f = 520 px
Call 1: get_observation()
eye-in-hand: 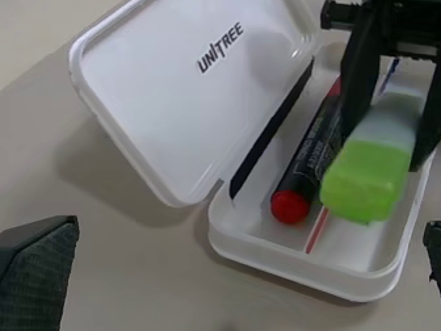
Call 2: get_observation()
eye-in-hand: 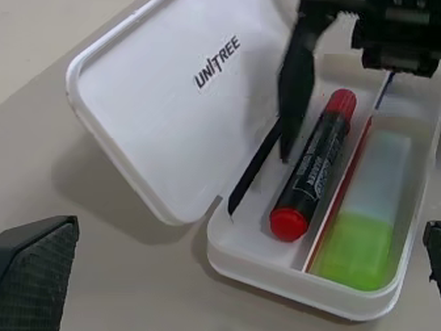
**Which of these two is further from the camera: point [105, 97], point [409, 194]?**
point [409, 194]

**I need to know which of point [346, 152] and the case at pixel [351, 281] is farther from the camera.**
point [346, 152]

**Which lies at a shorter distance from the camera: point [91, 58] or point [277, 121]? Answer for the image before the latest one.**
point [91, 58]

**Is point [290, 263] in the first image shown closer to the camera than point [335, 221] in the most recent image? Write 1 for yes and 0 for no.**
1

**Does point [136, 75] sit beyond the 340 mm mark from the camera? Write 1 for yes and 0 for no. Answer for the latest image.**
0

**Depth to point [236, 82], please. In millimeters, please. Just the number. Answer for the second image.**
282

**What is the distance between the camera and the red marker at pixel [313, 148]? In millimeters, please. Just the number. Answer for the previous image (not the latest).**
254

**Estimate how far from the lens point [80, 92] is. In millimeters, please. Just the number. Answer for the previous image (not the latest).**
203

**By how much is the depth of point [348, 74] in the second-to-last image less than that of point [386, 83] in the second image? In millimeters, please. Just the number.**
95

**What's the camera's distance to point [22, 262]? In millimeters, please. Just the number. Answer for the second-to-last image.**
75

